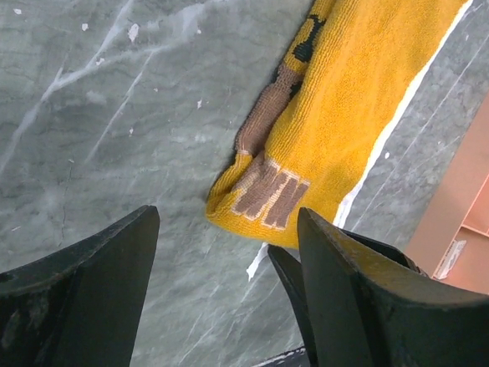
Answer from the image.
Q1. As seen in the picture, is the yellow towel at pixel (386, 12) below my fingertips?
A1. no

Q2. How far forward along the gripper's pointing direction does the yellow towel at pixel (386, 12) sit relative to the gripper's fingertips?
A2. approx. 13.6 cm

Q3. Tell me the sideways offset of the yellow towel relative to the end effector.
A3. right by 9.5 cm

